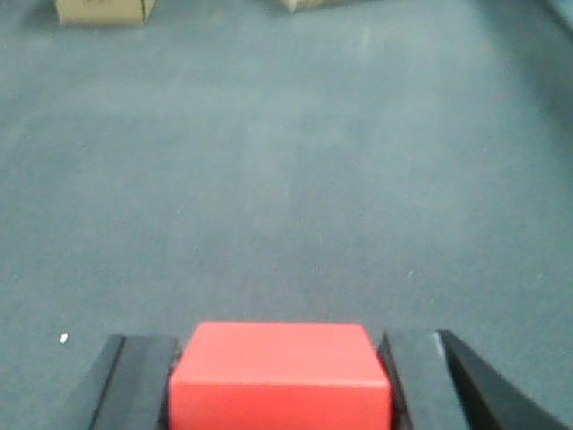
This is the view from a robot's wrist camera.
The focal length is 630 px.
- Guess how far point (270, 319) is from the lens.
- 43.5 centimetres
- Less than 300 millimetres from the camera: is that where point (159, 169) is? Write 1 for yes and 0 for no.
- 0
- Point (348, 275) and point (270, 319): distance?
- 7.1 centimetres
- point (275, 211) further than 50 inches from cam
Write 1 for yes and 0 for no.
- 0
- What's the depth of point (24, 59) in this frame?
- 74.2 centimetres
